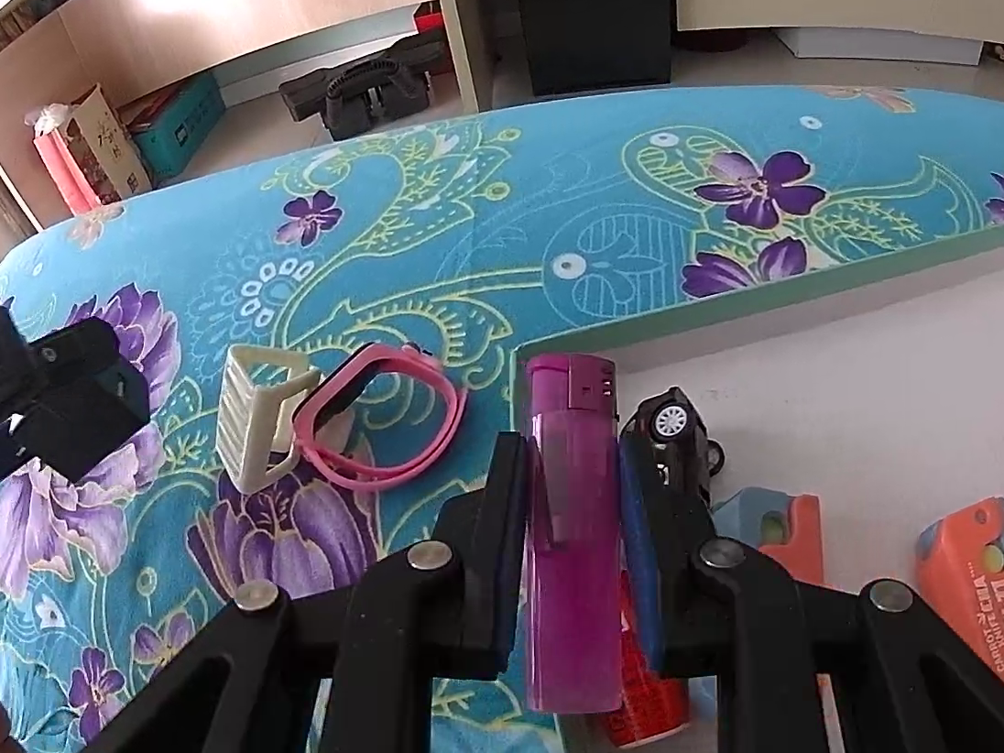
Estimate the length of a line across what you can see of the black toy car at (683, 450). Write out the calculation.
Actual size ≈ 3.2 cm
Edge pixels: (645, 400), (708, 482)
Apparent size = √((708 - 645)² + (482 - 400)²) = 103 px
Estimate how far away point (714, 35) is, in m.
1.237
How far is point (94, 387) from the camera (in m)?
0.142
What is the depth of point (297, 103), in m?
1.093
